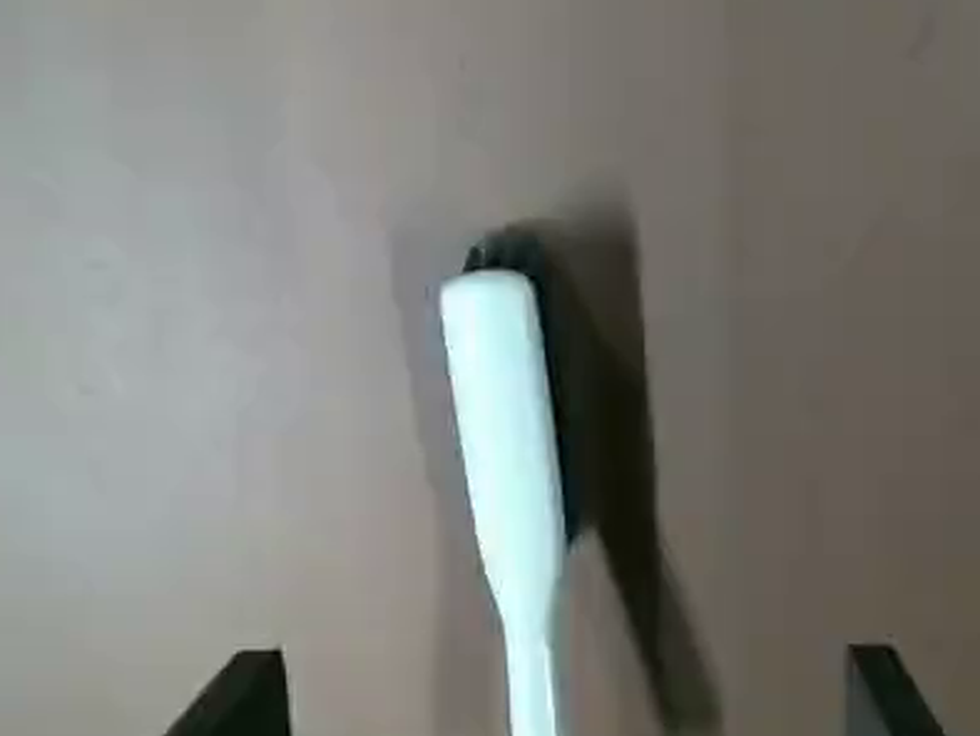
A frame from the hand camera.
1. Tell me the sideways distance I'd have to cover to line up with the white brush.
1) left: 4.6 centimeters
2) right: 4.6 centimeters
1
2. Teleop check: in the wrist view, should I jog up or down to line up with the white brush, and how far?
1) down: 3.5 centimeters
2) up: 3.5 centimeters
2
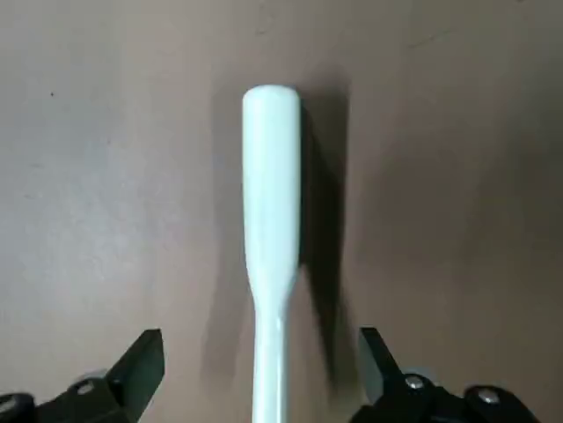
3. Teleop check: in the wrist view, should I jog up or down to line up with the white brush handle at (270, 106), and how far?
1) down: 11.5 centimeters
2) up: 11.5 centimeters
2
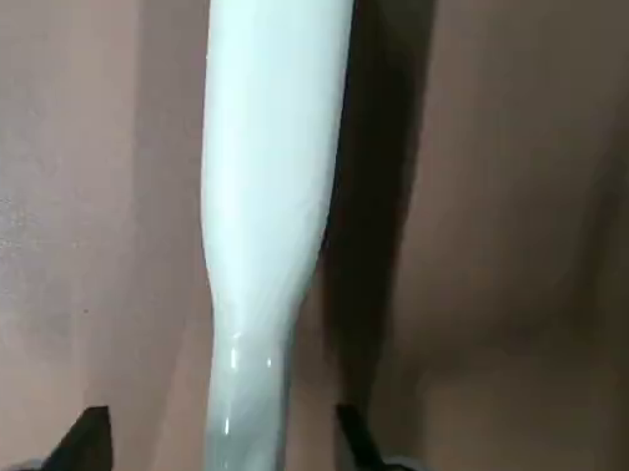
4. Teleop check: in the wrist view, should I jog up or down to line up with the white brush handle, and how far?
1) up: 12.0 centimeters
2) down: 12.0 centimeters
1
